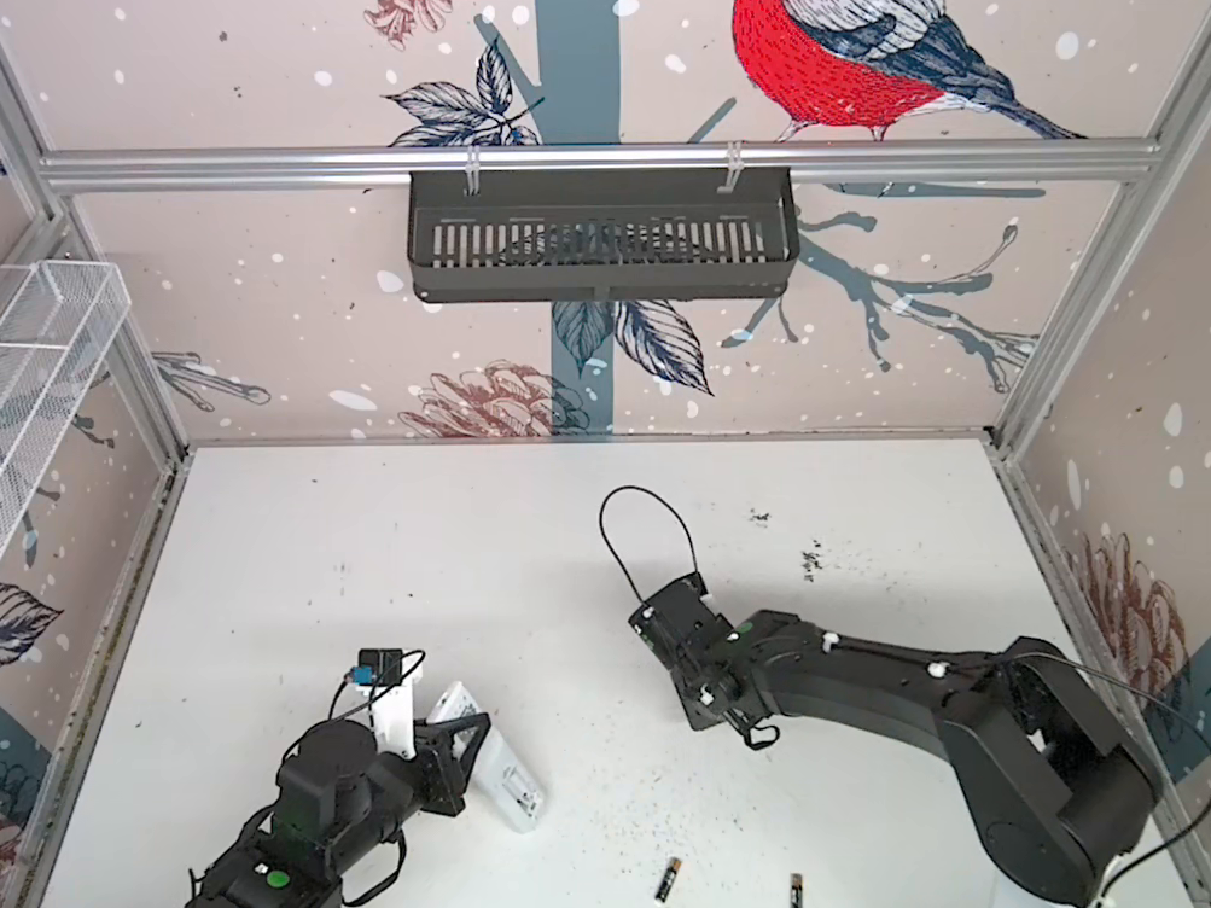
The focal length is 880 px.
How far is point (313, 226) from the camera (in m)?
1.053
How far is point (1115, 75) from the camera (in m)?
0.910
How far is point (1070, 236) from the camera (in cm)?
105.0
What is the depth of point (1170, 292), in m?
1.019
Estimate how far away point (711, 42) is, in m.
0.904
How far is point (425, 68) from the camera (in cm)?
91.8
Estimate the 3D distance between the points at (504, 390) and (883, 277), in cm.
51.9
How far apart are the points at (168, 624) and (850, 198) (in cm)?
96.1
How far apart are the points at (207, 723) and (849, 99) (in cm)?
97.9
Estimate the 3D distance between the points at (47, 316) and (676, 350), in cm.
76.0
